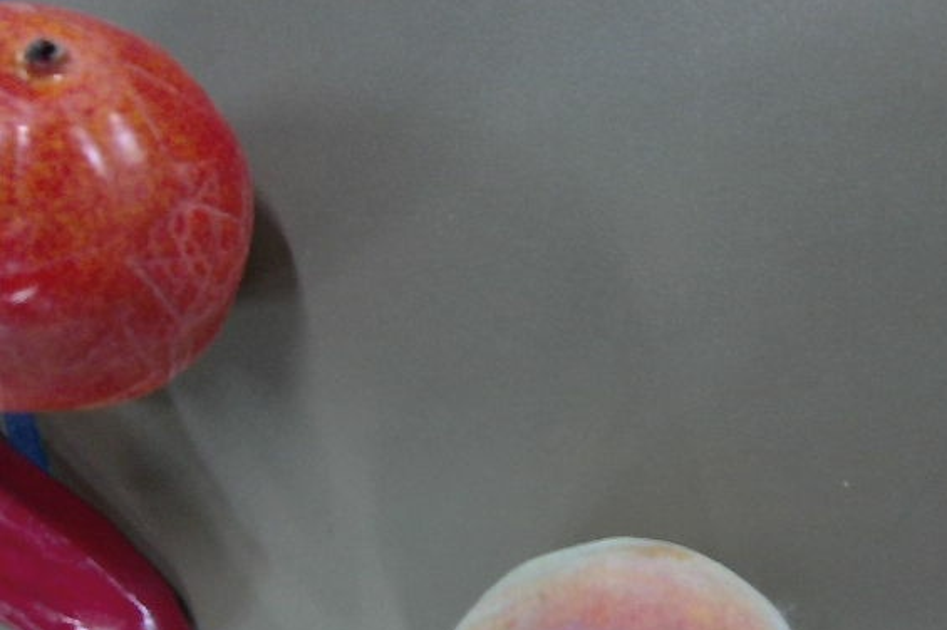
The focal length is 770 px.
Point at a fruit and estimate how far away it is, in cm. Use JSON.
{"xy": [124, 173], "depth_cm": 13.2}
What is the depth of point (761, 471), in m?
0.17
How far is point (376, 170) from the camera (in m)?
0.18
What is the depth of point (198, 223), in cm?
14.3
